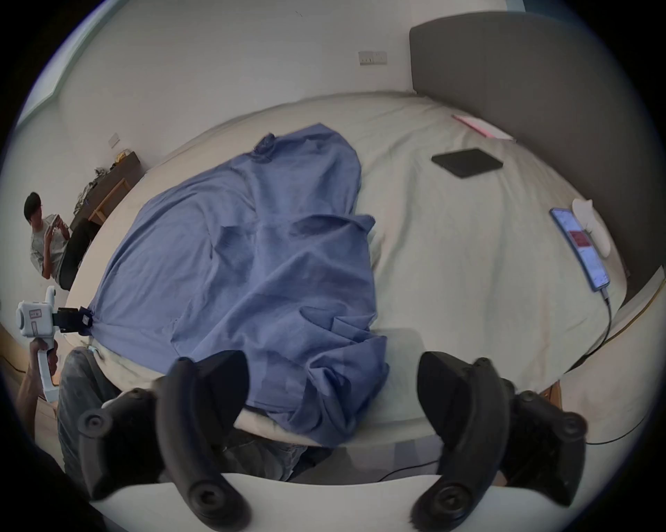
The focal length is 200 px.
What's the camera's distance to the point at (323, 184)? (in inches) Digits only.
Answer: 10.4
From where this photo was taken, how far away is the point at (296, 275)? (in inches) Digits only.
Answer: 7.8
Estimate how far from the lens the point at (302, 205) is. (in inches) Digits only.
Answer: 9.4
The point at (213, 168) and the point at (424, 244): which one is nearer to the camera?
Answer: point at (424, 244)
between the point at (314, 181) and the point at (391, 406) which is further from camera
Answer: point at (314, 181)
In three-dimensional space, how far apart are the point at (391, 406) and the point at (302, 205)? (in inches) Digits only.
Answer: 9.1
